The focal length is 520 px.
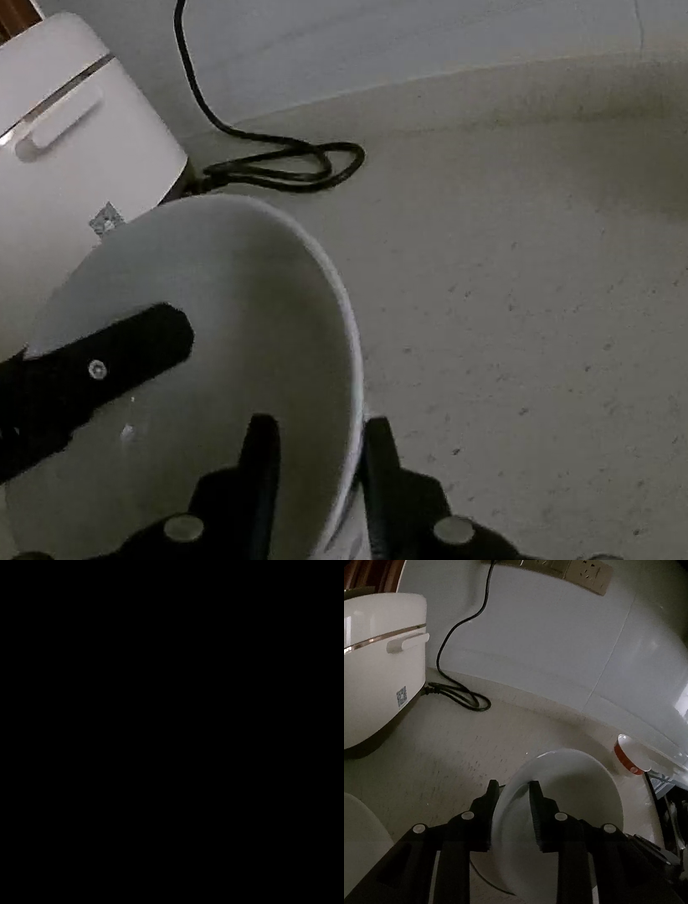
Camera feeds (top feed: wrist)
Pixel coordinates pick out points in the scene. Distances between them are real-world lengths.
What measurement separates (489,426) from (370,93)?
10.89 inches

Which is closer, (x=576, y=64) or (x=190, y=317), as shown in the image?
(x=190, y=317)

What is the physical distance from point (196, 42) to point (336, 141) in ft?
0.513

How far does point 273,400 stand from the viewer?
0.136 meters

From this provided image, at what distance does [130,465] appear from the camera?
142mm

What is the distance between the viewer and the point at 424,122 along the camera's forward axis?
0.363m

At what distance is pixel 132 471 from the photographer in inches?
5.54

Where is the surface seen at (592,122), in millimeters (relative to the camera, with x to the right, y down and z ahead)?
(158, -101, 291)

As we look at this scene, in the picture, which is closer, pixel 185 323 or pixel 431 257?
pixel 185 323

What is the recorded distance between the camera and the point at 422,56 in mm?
334

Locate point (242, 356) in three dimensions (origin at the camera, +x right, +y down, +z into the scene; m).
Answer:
(-0.029, 0.022, 0.145)

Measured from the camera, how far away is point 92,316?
0.470 ft

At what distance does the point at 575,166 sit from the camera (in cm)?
26.4

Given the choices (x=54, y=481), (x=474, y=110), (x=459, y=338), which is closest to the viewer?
(x=54, y=481)

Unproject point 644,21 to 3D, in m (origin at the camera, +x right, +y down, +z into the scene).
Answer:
(0.179, -0.155, 0.241)

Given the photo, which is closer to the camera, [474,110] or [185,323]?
[185,323]

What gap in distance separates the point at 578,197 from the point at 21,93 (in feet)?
1.125

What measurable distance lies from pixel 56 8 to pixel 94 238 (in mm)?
326

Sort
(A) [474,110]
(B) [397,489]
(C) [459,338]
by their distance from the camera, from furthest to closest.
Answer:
(A) [474,110]
(C) [459,338]
(B) [397,489]

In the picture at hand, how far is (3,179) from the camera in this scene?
0.890ft

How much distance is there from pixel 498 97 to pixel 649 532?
0.281 m

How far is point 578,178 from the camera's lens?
0.256 m

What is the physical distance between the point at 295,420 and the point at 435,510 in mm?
54
